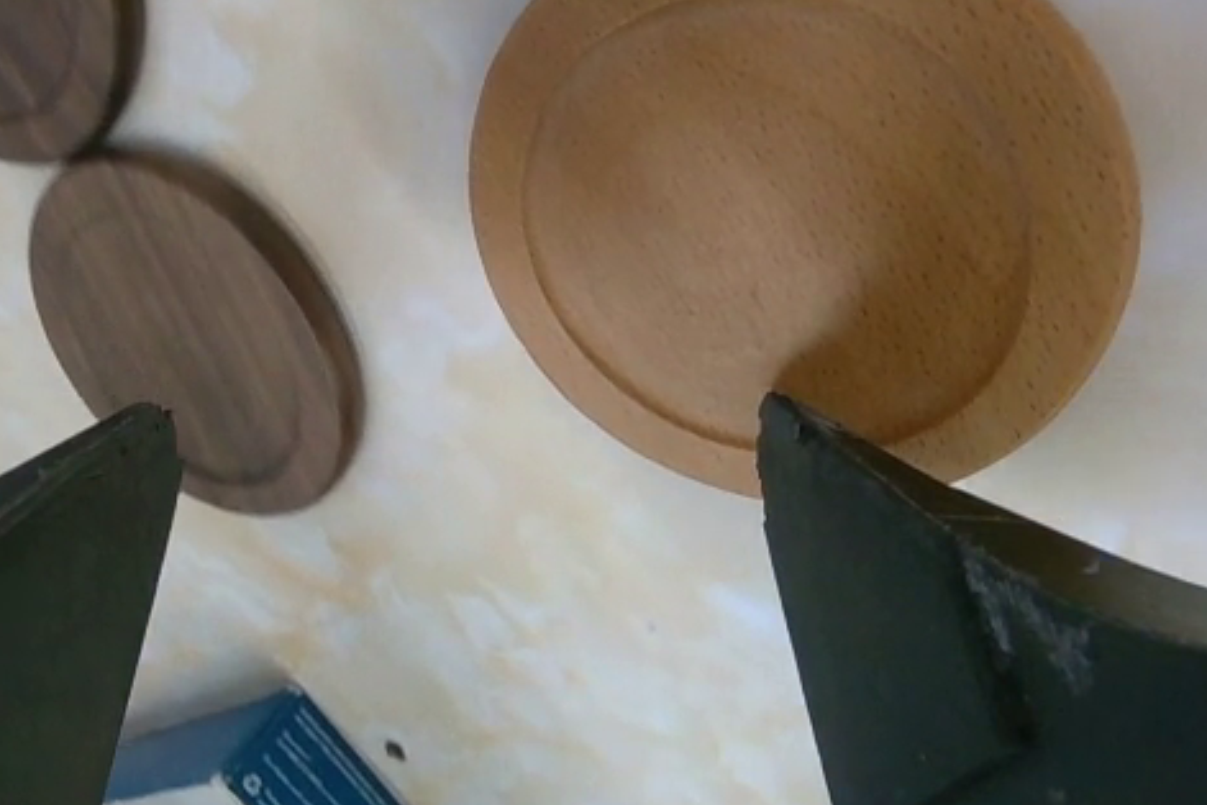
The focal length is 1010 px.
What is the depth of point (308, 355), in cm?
19.7
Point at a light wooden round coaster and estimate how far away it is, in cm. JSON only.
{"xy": [798, 152], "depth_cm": 12.6}
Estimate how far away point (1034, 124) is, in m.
0.109
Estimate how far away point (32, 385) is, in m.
0.271
